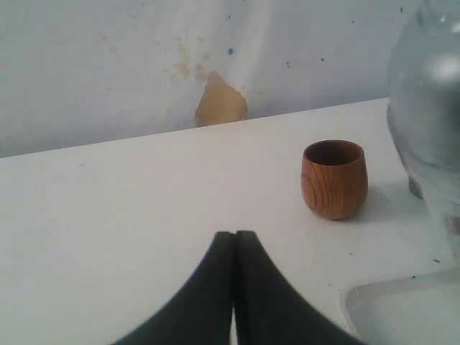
How wide does the hand have to open to take the wooden cup @ 334,180?
A) 3 inches
B) 5 inches
A
How far is the wooden cup @ 334,180 from me, looking through this camera?
A) 15 inches
B) 5 inches
C) 9 inches
A
